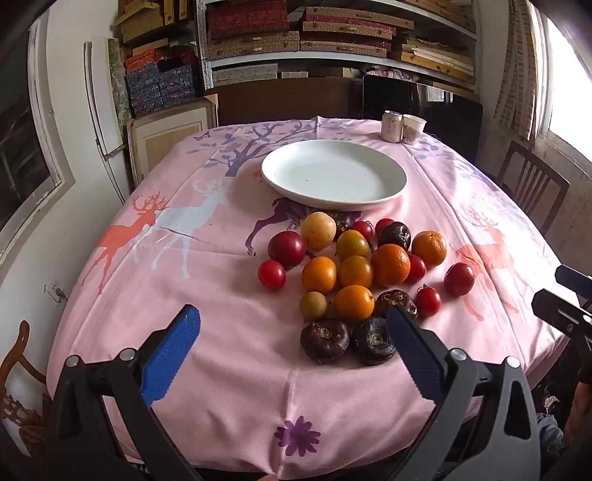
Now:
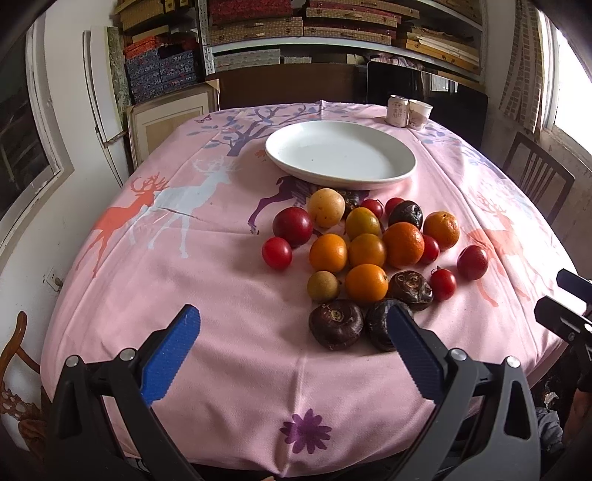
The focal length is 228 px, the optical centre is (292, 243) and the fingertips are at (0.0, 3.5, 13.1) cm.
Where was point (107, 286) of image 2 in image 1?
[113, 303]
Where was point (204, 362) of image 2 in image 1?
[205, 373]
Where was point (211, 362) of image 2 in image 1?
[212, 373]
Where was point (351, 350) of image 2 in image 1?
[338, 364]
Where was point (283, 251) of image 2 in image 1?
[277, 274]
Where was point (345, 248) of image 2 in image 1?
[335, 270]
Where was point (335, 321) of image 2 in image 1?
[324, 338]
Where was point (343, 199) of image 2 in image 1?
[334, 222]
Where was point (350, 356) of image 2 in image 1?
[338, 370]
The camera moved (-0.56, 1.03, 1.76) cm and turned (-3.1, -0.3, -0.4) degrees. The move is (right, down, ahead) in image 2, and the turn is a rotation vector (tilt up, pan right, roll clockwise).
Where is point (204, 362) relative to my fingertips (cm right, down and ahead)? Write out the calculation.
Same point in image 1: (205, 373)
Lens distortion: too large to triangulate
Estimated depth ~ 15.0 cm
Right of the camera ~ -6.9 cm
Down from the camera ~ 9.2 cm
From the fingertips = (right, down, depth) - fingertips = (-6.9, 9.2, 15.0) - (0.0, 3.5, 13.1) = (-6.9, 5.7, 1.9) cm
Would closing now pinch that exact spot? no
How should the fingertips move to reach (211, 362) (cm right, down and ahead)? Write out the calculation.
Same point in image 1: (212, 373)
Lens distortion: too large to triangulate
Estimated depth ~ 15.1 cm
Right of the camera ~ -6.2 cm
Down from the camera ~ 9.1 cm
From the fingertips = (right, down, depth) - fingertips = (-6.2, 9.1, 15.1) - (0.0, 3.5, 13.1) = (-6.2, 5.6, 2.0) cm
Would closing now pinch that exact spot? no
